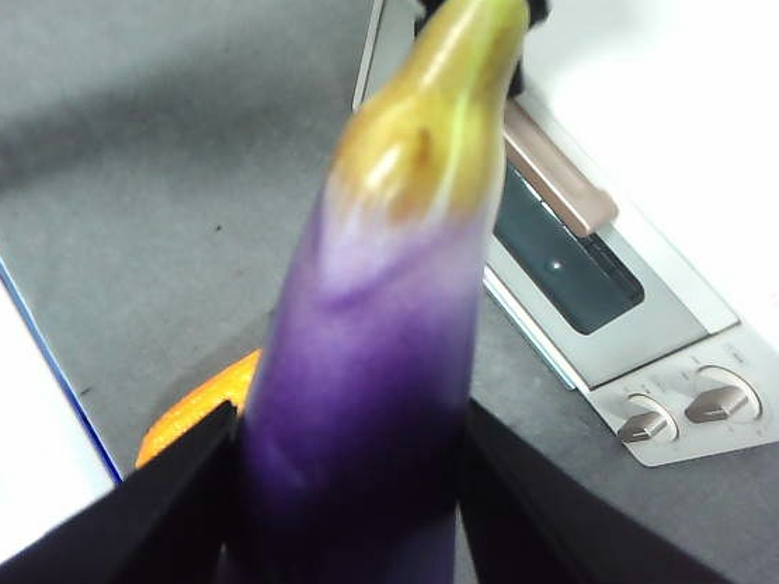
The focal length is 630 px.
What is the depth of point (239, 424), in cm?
11.6
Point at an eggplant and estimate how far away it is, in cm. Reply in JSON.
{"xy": [355, 405], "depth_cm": 8.8}
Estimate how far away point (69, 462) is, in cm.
43.3
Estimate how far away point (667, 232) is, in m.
0.327
